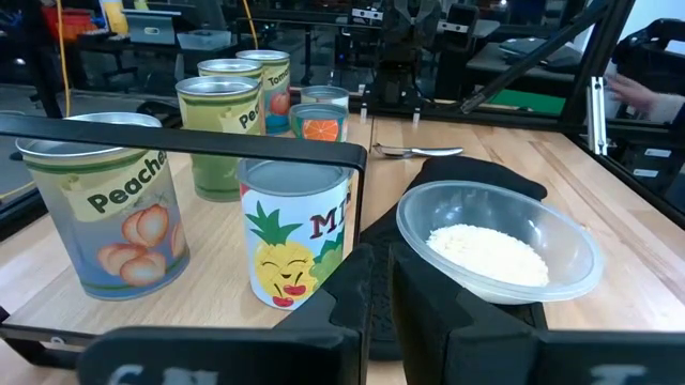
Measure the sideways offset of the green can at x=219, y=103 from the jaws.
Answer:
11.1 centimetres to the left
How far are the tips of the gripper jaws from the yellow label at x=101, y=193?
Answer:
~15.6 centimetres
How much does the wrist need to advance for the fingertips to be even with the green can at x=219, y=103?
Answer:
~18.8 centimetres
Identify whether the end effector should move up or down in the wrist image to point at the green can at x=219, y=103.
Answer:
up
